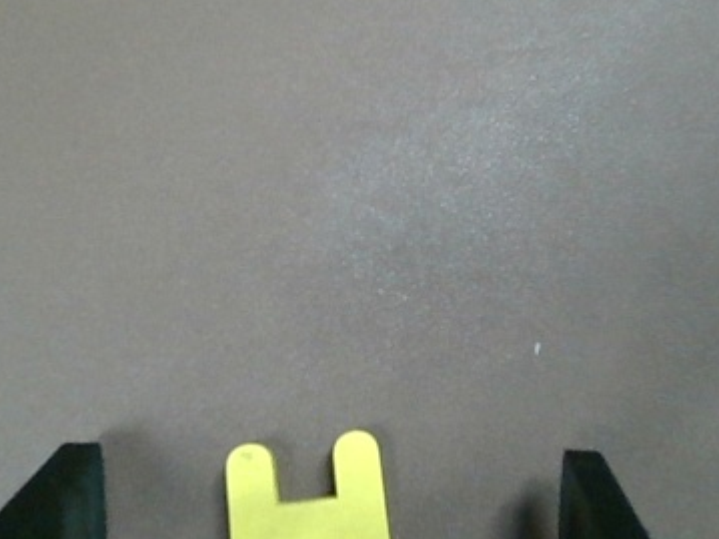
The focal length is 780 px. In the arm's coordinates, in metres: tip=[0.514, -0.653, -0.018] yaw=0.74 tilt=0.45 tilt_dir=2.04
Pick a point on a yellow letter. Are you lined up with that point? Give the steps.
Yellow letter: pixel (271, 527)
Going straight down, the gripper lands at: (334, 488)
Offset right in the image ≈ -0.012 m
Offset up in the image ≈ -0.006 m
Image right, in the arm's axes = (cos(yaw), sin(yaw)) = (cos(0.74), sin(0.74)) = (0.738, 0.674)
Image up, in the arm's axes = (-sin(yaw), cos(yaw)) = (-0.674, 0.738)
Move = offset right * image right + offset up * image up = -0.012 * (0.738, 0.674) + (-0.006) * (-0.674, 0.738) = (-0.005, -0.013) m
New position = tip + move = (0.514, -0.653) + (-0.005, -0.013) = (0.509, -0.666) m
Length of the move = sqrt((-0.005)^2 + (-0.013)^2) = 0.014 m
Lined up (within 0.02 m)? 0.014 < 0.02, so yes
